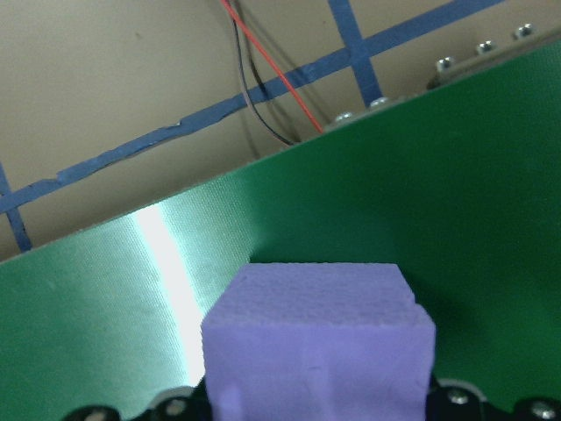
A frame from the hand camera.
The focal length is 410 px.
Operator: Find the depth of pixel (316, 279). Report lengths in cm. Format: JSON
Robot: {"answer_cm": 14.1}
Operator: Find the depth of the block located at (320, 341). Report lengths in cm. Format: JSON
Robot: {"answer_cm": 10.9}
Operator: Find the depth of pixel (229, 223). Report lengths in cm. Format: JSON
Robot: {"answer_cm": 16.3}
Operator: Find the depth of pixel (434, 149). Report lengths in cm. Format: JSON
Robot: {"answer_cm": 14.8}
